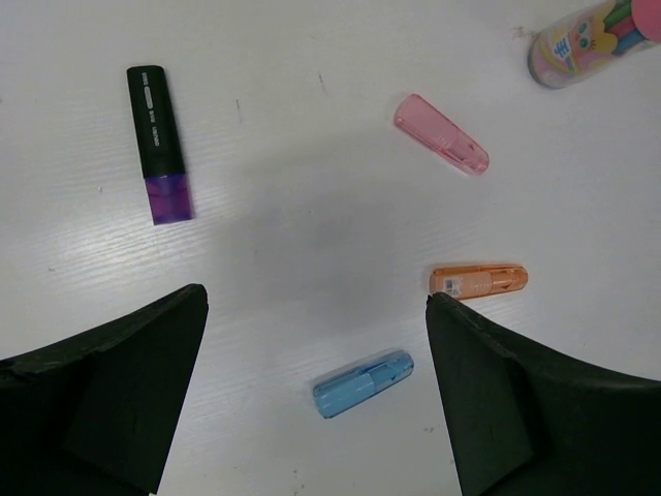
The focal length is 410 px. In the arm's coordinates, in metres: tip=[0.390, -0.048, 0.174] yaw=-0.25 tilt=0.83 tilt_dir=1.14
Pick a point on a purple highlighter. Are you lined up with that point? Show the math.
Purple highlighter: at (161, 159)
Going straight down, the gripper lands at: (282, 259)
Offset right in the image: about -0.081 m
Offset up in the image: about 0.069 m
Image right, in the arm's axes = (cos(yaw), sin(yaw)) = (cos(-0.25), sin(-0.25)) = (0.969, -0.247)
Image up, in the arm's axes = (-sin(yaw), cos(yaw)) = (0.247, 0.969)
Move = offset right * image right + offset up * image up = -0.081 * (0.969, -0.247) + 0.069 * (0.247, 0.969) = (-0.061, 0.087) m
Goal = tip + move = (0.390, -0.048) + (-0.061, 0.087) = (0.329, 0.039) m
Distance to move = sqrt((-0.061)^2 + 0.087^2) = 0.106 m
Lined up (within 0.02 m)? 0.106 >= 0.02, so no
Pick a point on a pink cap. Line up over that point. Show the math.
Pink cap: at (418, 119)
Going straight down, the gripper lands at: (282, 259)
Offset right in the image: about 0.101 m
Offset up in the image: about 0.105 m
Image right, in the arm's axes = (cos(yaw), sin(yaw)) = (cos(-0.25), sin(-0.25)) = (0.969, -0.247)
Image up, in the arm's axes = (-sin(yaw), cos(yaw)) = (0.247, 0.969)
Move = offset right * image right + offset up * image up = 0.101 * (0.969, -0.247) + 0.105 * (0.247, 0.969) = (0.124, 0.077) m
Goal = tip + move = (0.390, -0.048) + (0.124, 0.077) = (0.514, 0.029) m
Distance to move = sqrt(0.124^2 + 0.077^2) = 0.146 m
Lined up before the move (within 0.02 m)? 0.146 >= 0.02, so no
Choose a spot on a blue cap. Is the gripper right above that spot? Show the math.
Blue cap: at (336, 395)
Going straight down, the gripper lands at: (282, 259)
Offset right in the image: about 0.040 m
Offset up in the image: about -0.105 m
Image right, in the arm's axes = (cos(yaw), sin(yaw)) = (cos(-0.25), sin(-0.25)) = (0.969, -0.247)
Image up, in the arm's axes = (-sin(yaw), cos(yaw)) = (0.247, 0.969)
Move = offset right * image right + offset up * image up = 0.040 * (0.969, -0.247) + (-0.105) * (0.247, 0.969) = (0.013, -0.112) m
Goal = tip + move = (0.390, -0.048) + (0.013, -0.112) = (0.403, -0.160) m
Distance to move = sqrt(0.013^2 + (-0.112)^2) = 0.113 m
Lined up (within 0.02 m)? 0.113 >= 0.02, so no
